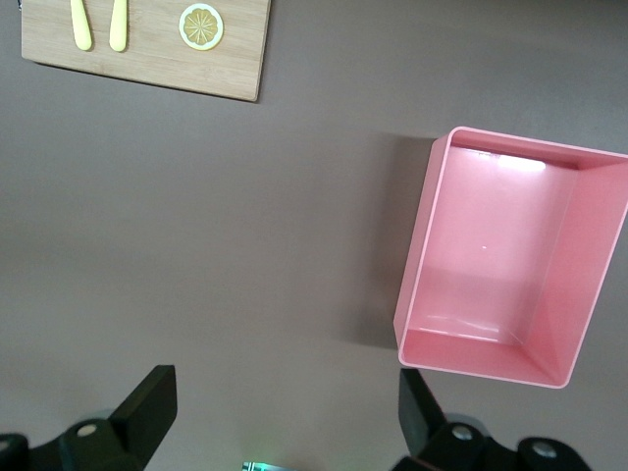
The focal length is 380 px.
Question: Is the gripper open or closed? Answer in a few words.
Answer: It is open

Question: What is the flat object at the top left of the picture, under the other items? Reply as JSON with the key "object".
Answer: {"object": "wooden board"}

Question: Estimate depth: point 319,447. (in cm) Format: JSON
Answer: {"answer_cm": 66.6}

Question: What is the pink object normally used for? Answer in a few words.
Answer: Holding or storing things

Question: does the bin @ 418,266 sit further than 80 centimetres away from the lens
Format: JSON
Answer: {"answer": false}

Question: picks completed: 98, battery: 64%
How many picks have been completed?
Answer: 98 picks have been completed.

